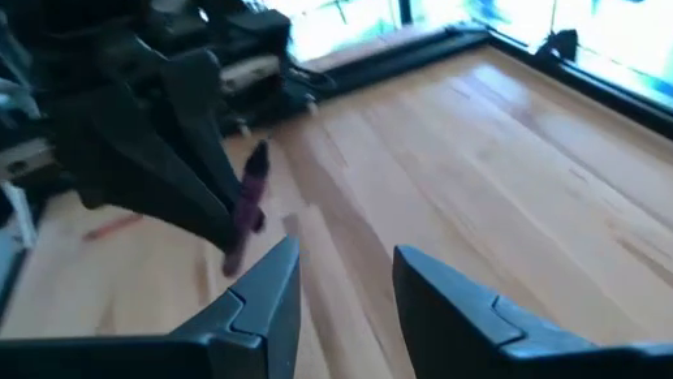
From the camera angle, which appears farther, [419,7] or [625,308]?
[419,7]

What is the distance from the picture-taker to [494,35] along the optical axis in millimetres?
680

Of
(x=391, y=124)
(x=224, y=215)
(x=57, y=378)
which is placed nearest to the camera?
(x=57, y=378)

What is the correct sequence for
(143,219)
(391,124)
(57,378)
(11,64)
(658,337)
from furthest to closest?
(391,124)
(143,219)
(658,337)
(11,64)
(57,378)

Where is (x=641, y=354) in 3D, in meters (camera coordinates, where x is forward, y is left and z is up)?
(0.039, -0.027, -0.015)

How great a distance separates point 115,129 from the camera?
0.155m

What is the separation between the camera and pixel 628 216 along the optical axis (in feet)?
1.268

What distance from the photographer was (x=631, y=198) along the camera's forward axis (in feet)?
1.315

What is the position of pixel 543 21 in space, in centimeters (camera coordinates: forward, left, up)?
(261.5, -126.4, 102.9)

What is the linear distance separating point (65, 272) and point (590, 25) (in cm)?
296.2

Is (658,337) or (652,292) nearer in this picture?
(658,337)

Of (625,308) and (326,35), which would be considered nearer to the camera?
(625,308)

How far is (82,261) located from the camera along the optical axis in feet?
1.592

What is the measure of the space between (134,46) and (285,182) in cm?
35.6

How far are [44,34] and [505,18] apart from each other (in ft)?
10.136

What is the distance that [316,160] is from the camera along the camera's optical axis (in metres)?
0.546

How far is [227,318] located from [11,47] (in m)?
0.184

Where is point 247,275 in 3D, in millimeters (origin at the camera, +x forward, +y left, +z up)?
(81, 17, -17)

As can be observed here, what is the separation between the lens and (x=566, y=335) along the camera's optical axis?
0.066 m

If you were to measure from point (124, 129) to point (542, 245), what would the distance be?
0.353m

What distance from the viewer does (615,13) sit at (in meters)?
2.593

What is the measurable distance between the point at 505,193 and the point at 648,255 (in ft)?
0.422

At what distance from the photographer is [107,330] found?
40.0cm
